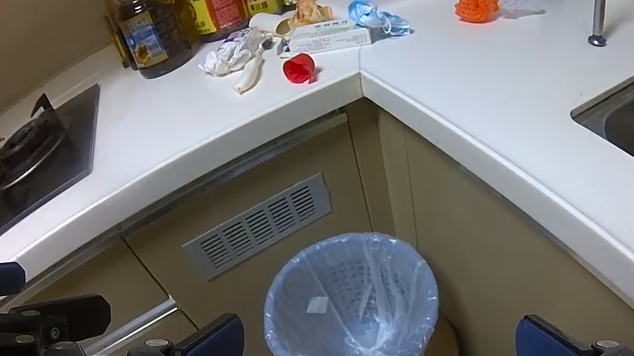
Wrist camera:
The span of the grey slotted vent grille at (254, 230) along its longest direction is 22.8 centimeters.
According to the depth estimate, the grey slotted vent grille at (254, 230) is 59.9 centimeters from the camera.
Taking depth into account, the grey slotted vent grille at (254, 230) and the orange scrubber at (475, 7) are 47.7 centimeters apart.
